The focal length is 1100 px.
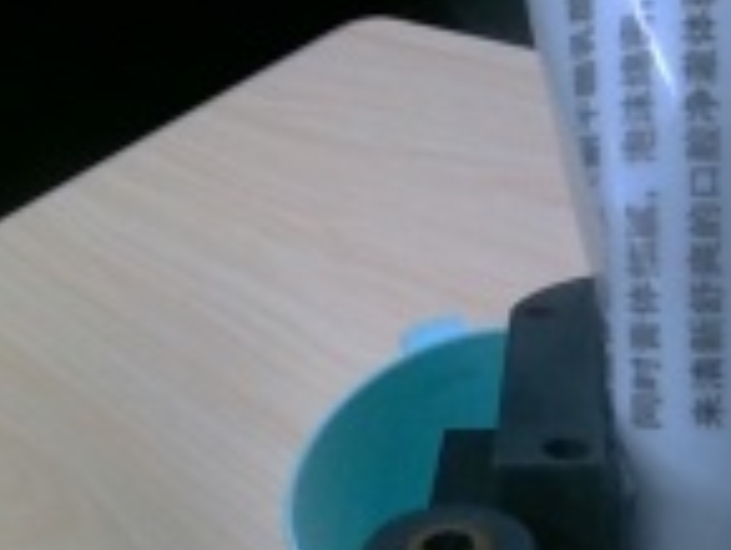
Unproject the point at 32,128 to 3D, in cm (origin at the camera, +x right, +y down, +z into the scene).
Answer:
(-26.3, -11.8, 96.0)

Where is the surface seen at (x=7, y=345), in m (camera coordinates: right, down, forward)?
(-0.150, 0.031, 0.508)

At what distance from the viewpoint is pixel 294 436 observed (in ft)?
1.32

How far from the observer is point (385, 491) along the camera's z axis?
261mm

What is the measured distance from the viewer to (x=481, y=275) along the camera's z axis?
44.9 centimetres

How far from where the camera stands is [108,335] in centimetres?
49.2

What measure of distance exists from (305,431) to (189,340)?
90 mm

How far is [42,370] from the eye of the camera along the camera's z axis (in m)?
0.48

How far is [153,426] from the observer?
1.411 ft

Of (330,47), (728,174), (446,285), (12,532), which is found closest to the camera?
(728,174)

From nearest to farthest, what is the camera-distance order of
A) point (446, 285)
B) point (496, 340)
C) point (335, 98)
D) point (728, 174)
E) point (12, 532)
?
1. point (728, 174)
2. point (496, 340)
3. point (12, 532)
4. point (446, 285)
5. point (335, 98)

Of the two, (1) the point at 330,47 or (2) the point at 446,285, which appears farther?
(1) the point at 330,47

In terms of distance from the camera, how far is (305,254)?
49.9 centimetres

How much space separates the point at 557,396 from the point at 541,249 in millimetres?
371

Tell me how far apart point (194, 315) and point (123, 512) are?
0.11 meters

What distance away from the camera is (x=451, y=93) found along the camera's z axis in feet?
1.93

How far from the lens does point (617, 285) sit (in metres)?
0.08

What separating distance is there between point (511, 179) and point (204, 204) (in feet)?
0.51

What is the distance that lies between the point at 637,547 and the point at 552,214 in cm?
39.2

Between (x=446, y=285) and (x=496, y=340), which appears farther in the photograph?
(x=446, y=285)

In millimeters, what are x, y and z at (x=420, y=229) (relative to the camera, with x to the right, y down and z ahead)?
(26, -20, 489)

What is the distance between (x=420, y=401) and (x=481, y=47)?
1.304 ft
